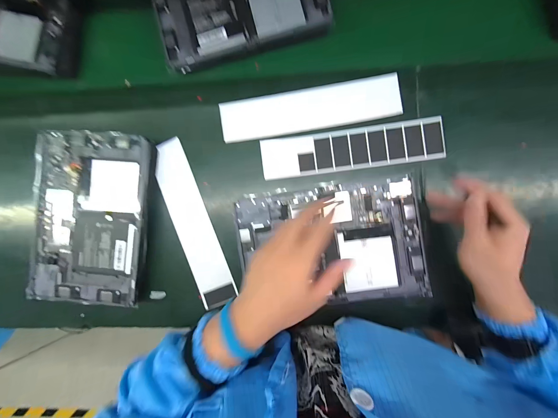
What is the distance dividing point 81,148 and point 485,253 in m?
0.56

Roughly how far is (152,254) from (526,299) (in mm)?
491

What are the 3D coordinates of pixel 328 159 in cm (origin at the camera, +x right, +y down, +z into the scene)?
(7.6, -7.6, 37.4)

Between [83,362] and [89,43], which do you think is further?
[83,362]

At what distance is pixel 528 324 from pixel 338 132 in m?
0.33

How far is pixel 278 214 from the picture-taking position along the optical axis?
35.3cm

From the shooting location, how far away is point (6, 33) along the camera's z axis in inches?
15.38

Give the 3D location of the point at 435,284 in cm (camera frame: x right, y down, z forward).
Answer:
(22.6, 10.9, 35.3)

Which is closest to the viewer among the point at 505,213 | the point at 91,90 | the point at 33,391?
the point at 505,213

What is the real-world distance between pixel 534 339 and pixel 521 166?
234 millimetres

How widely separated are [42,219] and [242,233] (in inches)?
12.28

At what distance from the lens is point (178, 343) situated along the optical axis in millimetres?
290

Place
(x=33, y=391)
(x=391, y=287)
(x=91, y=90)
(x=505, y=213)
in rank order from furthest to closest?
(x=33, y=391) → (x=91, y=90) → (x=391, y=287) → (x=505, y=213)

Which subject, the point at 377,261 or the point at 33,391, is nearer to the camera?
the point at 377,261

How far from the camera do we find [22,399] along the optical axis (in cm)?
118.8

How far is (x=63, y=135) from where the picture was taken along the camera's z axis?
0.38 m

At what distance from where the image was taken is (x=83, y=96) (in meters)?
0.40

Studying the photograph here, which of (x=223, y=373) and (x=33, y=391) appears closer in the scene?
(x=223, y=373)

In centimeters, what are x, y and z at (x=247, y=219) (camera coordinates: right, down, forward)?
(-4.6, 1.5, 35.6)

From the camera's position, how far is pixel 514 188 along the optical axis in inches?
14.22

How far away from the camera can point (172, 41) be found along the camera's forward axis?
1.217 feet

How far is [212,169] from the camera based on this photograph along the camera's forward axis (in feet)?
1.24

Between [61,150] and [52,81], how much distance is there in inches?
4.48
